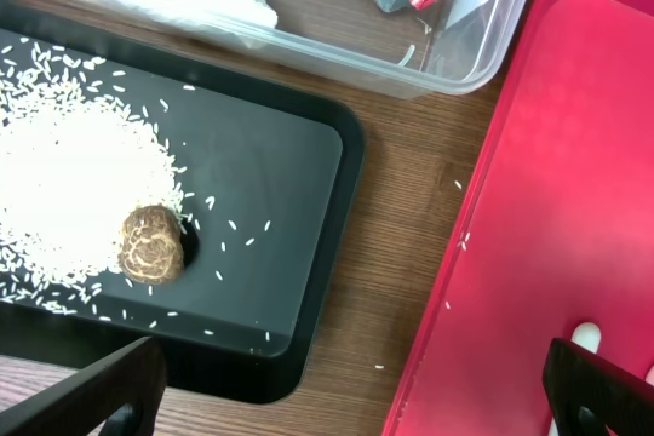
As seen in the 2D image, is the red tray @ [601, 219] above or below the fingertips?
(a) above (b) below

(a)

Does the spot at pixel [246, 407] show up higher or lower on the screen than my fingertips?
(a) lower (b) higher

(a)

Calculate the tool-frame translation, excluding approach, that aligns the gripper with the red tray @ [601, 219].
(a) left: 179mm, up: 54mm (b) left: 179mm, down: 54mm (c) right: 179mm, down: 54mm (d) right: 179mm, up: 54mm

(c)

